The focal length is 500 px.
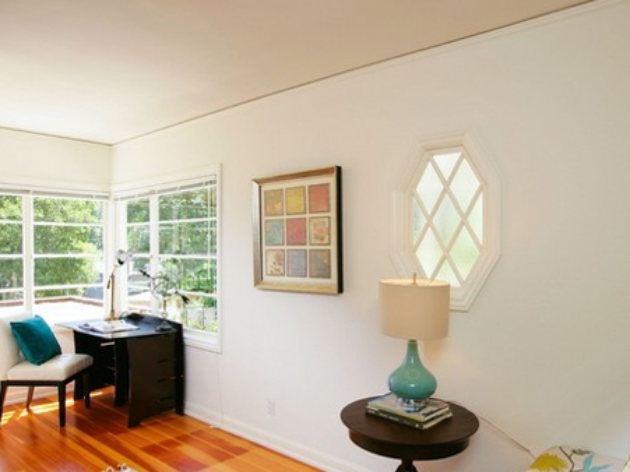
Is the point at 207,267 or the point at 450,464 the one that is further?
the point at 207,267

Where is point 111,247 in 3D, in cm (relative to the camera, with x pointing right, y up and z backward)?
(-210, -13, -521)

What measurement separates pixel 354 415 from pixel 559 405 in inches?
36.4

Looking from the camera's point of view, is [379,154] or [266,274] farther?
[266,274]

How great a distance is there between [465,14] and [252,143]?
180cm

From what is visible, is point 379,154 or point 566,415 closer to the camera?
point 566,415

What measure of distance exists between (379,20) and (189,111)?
79.2 inches

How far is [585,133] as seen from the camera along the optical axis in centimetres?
211

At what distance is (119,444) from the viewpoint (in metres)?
3.51

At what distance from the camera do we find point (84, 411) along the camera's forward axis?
14.0 feet

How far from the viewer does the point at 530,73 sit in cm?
227

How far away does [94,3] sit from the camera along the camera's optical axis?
7.20 feet

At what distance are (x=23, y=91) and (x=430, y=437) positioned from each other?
3342mm

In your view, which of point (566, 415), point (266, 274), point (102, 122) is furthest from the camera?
point (102, 122)

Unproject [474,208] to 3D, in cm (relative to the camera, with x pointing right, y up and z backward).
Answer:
(80, 13, -247)

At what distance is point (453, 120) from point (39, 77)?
98.2 inches

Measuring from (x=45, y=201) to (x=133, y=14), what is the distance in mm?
3170

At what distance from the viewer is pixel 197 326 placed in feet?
13.8

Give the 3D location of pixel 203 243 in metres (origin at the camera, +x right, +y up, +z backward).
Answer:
(-0.92, -0.07, -4.14)

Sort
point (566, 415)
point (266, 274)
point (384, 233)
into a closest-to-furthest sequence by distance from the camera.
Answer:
point (566, 415)
point (384, 233)
point (266, 274)

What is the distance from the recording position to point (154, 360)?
13.2 ft

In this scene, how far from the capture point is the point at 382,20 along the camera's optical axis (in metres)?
2.34

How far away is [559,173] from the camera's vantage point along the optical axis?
7.13ft
